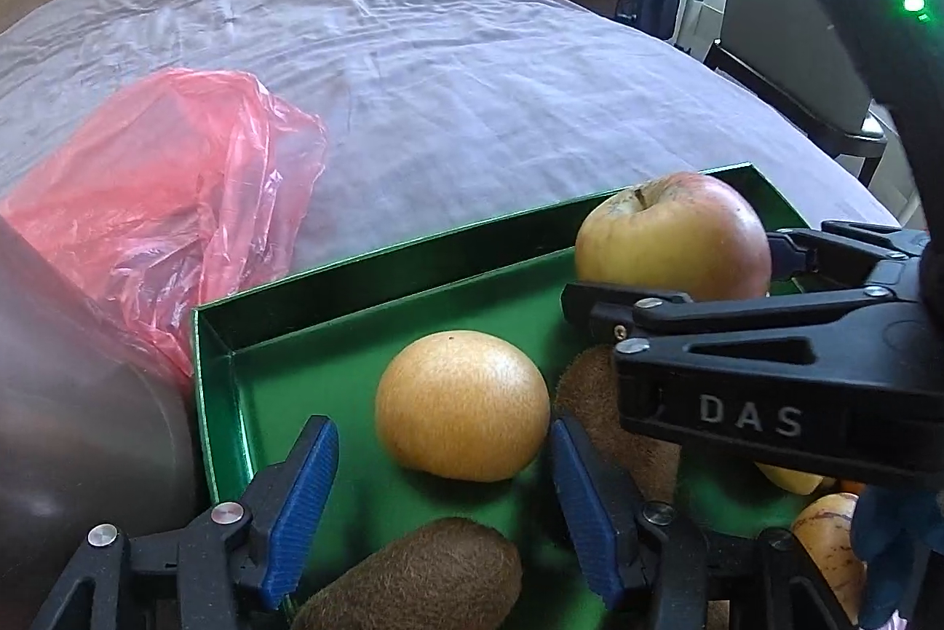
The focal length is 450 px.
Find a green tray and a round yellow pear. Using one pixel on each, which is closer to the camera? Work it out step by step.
Green tray: at (322, 293), depth ≈ 16.8 cm
Round yellow pear: at (461, 406), depth ≈ 11.0 cm
Compare the depths: 11.0 < 16.8
Answer: round yellow pear
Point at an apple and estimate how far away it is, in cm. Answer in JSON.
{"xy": [675, 238], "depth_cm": 12.3}
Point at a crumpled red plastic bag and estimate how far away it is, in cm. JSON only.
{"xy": [161, 213], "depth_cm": 20.0}
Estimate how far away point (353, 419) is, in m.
0.16
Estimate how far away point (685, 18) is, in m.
1.24
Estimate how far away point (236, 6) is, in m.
0.51
